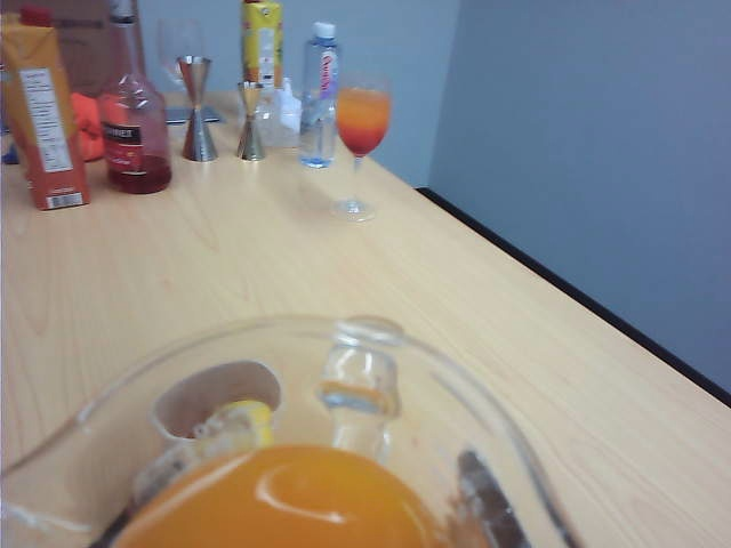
- Guess how far the surface at (113,53) is from the lens. (Unit: centimetres)
- 71.8cm.
- Guess how far the surface at (553,428) is from the lens. (Unit: centimetres)
- 47.7cm.
- Guess how far the surface at (9,154) is from the lens. (Unit: centimetres)
- 82.1cm.
- Guess how far the surface at (549,238) is from the lens. (Unit: centimetres)
- 207.2cm.
